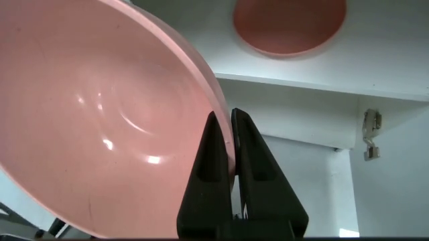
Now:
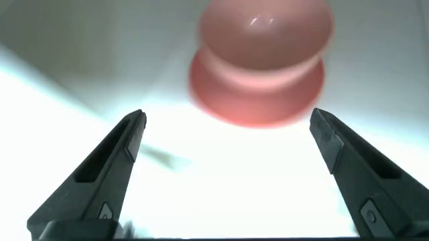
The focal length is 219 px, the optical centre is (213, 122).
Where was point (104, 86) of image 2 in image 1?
hidden
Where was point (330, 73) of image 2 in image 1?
[351, 9]
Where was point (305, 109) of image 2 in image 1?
[330, 36]
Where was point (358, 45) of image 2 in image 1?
out of view
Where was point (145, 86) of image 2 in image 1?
[198, 29]
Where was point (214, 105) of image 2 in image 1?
[256, 38]
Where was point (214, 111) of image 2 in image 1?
[256, 43]
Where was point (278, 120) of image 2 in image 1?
[308, 46]
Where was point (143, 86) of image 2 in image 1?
[196, 30]
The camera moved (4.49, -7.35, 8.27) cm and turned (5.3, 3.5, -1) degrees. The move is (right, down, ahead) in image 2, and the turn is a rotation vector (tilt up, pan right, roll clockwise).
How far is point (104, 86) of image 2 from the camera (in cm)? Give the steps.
In image 1: hidden, so can't triangulate
Estimated depth ≈ 30.5 cm
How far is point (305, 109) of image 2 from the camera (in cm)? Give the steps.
In image 1: (330, 36)
Lens distortion: small
With the camera's turn undone = (330, 36) rotated by (-5.3, -3.5, 1) degrees = (311, 63)
Disparity in y = 63 - 109 = -46 px
Pixels from centre = 63 - 122 = -59 px
Depth = (focal length * move down - pixels from centre * move ahead) / disparity = (219 * (-7.35) - (-59) * 8.27) / (-46) = (-1609.65 - (-487.93)) / (-46) = -1121.72 / (-46) = 24.4 cm
